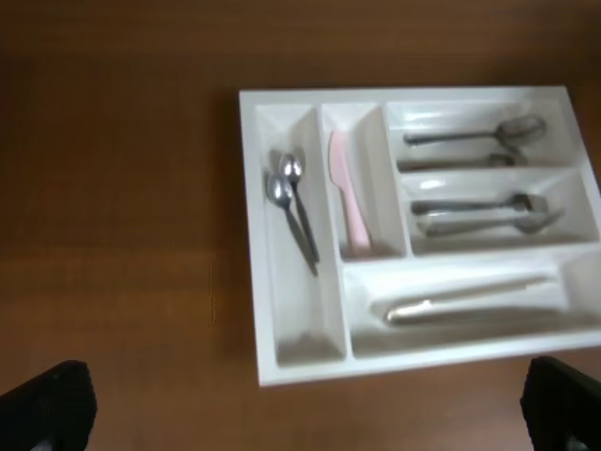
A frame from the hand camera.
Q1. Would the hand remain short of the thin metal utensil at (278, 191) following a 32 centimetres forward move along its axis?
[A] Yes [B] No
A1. A

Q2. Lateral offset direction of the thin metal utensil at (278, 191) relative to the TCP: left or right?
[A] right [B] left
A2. B

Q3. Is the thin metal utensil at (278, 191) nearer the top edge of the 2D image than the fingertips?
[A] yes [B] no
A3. A

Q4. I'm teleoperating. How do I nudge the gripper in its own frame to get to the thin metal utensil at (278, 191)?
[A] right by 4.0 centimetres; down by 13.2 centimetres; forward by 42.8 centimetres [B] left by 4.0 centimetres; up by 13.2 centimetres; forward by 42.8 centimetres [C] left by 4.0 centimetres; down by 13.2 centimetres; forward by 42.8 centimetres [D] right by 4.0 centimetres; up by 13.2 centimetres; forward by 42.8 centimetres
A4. C

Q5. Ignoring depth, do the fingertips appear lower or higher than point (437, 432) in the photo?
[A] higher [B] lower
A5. A

